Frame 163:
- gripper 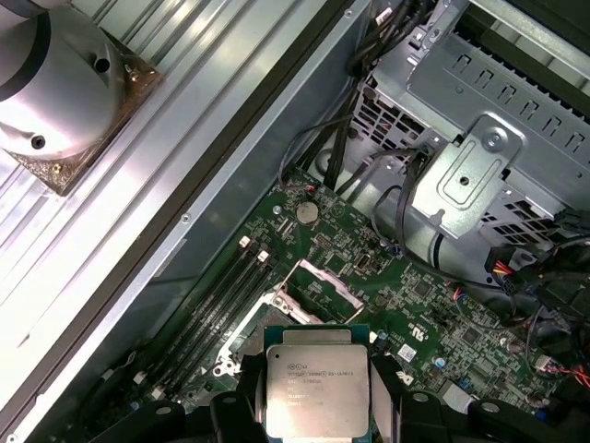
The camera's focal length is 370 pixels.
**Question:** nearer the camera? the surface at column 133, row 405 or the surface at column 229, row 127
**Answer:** surface at column 229, row 127

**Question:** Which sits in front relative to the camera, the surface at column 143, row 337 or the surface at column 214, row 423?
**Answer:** surface at column 214, row 423

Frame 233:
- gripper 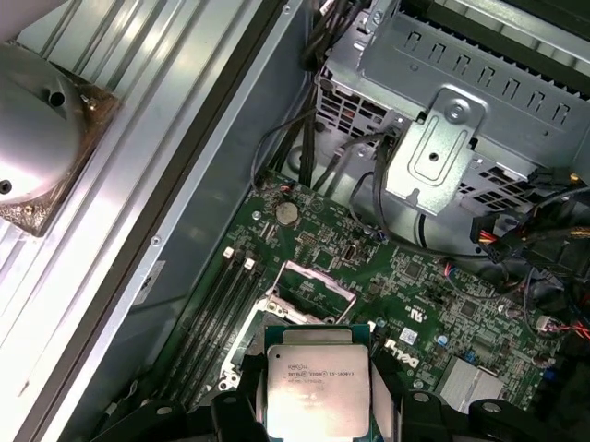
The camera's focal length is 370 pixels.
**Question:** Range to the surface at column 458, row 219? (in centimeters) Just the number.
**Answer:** 34.0

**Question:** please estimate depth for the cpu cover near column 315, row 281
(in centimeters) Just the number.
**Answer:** 32.4

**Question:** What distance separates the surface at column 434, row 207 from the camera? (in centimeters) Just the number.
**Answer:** 24.7

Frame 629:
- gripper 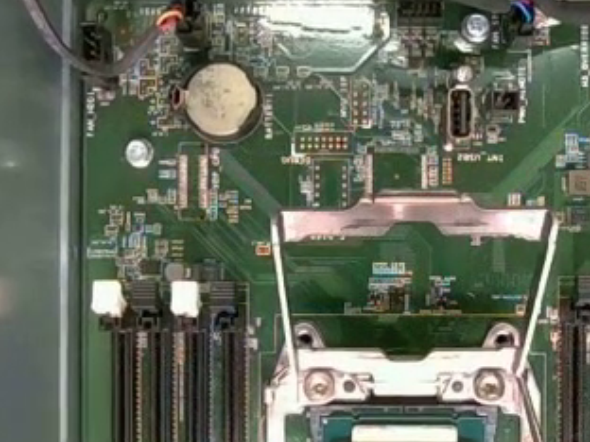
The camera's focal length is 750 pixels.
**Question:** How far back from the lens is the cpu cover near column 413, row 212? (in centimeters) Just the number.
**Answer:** 20.7

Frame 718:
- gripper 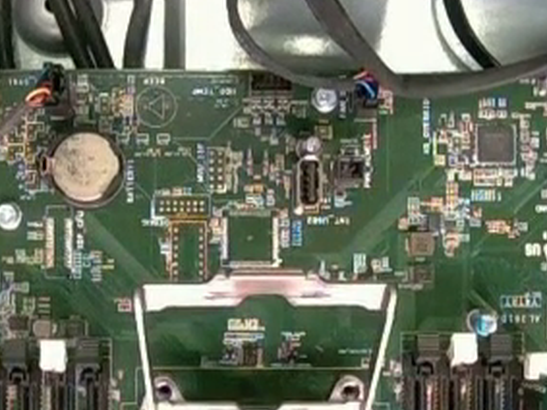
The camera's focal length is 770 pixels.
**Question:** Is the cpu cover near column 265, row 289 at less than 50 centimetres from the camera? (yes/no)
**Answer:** Yes.

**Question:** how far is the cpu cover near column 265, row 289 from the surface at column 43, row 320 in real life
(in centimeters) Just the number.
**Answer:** 6.7

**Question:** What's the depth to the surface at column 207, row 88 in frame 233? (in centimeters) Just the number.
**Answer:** 36.8

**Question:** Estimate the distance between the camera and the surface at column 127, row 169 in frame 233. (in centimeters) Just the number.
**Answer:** 36.4

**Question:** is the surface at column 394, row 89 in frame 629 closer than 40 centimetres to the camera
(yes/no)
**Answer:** Yes.

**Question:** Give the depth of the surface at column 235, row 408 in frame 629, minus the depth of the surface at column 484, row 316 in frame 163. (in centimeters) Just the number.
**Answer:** -11.3

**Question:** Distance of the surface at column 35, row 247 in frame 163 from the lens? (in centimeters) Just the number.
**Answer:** 36.2

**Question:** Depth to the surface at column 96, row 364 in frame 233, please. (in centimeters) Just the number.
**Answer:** 17.6

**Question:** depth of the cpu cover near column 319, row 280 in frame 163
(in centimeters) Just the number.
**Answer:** 32.8

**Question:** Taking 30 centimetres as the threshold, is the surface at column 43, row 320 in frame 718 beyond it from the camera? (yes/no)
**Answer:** No.

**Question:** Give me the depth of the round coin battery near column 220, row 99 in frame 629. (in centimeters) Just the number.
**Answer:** 21.0

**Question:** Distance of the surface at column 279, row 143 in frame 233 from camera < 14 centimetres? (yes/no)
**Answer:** No.

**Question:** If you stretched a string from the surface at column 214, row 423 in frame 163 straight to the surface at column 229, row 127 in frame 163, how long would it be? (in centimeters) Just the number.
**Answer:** 13.9

